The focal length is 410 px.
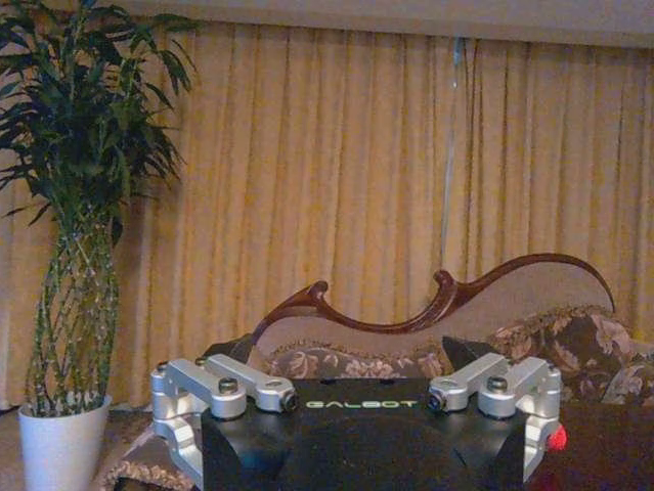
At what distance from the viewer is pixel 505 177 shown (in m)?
2.38

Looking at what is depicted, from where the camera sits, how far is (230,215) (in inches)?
91.86

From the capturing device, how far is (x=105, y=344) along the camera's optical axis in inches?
68.71

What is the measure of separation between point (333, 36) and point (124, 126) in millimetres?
1408

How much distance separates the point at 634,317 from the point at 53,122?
307.9 centimetres

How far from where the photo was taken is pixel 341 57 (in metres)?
2.35

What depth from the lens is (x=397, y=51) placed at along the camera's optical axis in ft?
7.74

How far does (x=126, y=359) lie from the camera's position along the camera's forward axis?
2.29m

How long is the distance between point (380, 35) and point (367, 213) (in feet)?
3.44

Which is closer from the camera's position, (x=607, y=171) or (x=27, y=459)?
(x=27, y=459)

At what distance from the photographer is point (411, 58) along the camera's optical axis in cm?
236.0

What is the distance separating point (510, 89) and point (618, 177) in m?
0.83

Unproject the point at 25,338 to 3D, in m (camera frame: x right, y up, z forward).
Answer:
(-1.720, -0.528, 2.274)

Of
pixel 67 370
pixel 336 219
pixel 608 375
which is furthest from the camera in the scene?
pixel 336 219

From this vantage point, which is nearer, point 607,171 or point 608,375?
point 608,375

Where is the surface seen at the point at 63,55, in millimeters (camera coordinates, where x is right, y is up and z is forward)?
(-1051, 759, 1610)

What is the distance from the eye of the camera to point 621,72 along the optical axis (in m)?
2.40

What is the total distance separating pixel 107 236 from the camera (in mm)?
1787

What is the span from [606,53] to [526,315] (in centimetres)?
180.5

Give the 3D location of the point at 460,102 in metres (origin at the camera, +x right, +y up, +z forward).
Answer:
(0.783, 0.840, 2.371)

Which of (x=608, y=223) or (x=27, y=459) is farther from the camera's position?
(x=608, y=223)

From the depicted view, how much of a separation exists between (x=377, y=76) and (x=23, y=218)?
2.18 meters

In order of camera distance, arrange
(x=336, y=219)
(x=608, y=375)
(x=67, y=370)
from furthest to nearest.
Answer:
(x=336, y=219), (x=67, y=370), (x=608, y=375)
